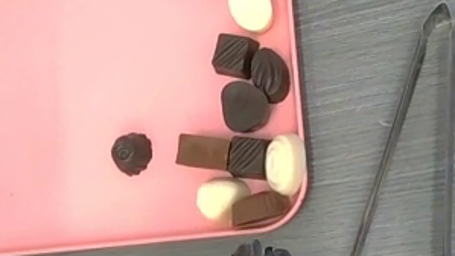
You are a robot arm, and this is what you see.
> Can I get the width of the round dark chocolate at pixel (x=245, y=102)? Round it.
0.03 metres
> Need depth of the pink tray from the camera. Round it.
0.44 metres
